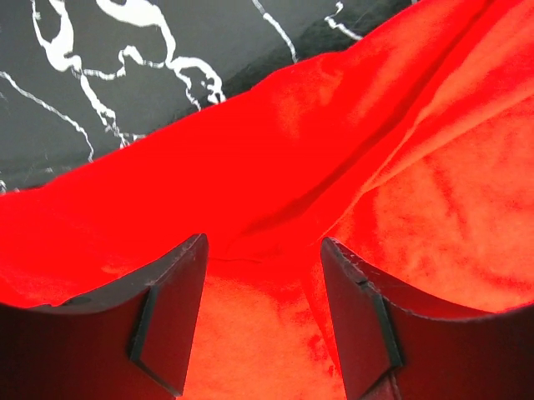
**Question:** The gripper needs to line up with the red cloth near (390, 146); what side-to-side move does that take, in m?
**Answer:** Something like 0.061 meters right.

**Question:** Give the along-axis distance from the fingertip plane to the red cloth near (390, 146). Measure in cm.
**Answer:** Estimated 4.2 centimeters.

